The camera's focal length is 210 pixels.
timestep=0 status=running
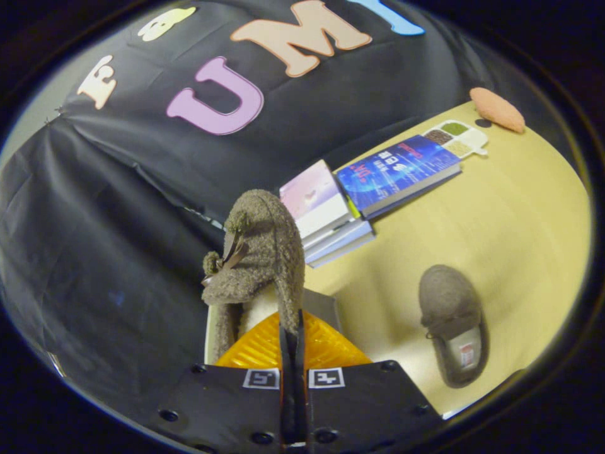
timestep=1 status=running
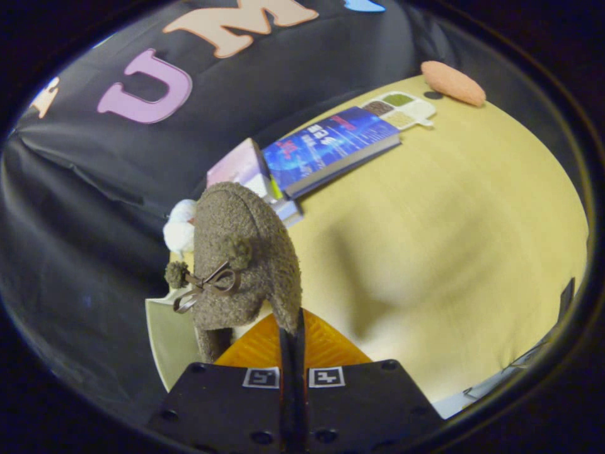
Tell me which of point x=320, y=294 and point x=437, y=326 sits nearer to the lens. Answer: Point x=437, y=326
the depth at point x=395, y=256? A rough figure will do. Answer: 28 cm
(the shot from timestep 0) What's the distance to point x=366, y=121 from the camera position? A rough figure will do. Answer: 65 cm
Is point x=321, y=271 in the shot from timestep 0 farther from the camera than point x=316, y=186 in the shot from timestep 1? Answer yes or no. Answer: Yes
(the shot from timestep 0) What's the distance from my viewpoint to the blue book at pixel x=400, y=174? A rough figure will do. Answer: 39 cm
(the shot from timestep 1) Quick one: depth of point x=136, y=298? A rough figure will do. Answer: 52 cm
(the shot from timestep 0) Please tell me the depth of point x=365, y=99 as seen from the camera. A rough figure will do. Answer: 58 cm
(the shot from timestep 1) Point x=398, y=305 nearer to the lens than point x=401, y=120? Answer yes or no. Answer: Yes
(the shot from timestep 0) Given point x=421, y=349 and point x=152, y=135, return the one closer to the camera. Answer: Point x=421, y=349
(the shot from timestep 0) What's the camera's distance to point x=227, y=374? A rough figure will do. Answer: 6 cm
